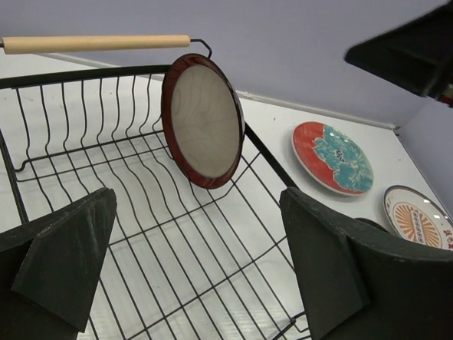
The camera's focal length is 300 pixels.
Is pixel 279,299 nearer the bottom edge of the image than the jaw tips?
Yes.
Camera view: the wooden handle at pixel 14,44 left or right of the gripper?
Confirmed: left.
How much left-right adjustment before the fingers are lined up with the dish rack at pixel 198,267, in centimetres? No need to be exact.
Probably 1 cm to the left.
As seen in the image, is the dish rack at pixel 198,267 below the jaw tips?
Yes.
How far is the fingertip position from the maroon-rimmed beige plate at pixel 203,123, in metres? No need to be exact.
It's 0.31 m.
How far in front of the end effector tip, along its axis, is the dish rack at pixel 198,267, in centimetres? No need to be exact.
Approximately 7 cm.
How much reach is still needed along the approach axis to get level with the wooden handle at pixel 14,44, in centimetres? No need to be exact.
22 cm more.
